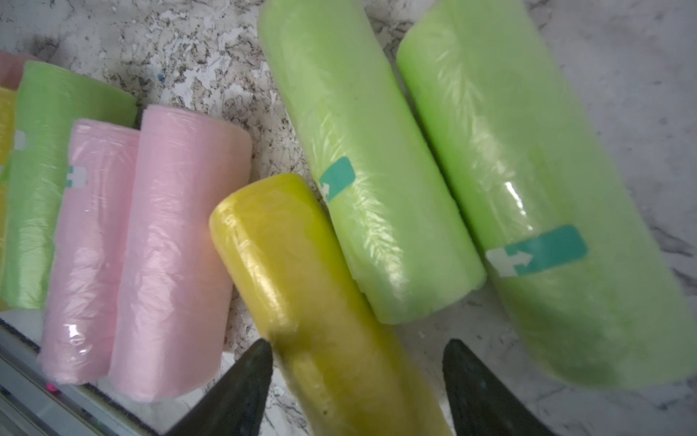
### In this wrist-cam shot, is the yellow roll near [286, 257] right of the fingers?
No

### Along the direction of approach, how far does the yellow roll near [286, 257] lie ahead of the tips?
Estimated 1.6 cm.

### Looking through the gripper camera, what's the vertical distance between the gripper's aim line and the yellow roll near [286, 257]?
Offset is 3.2 cm up.

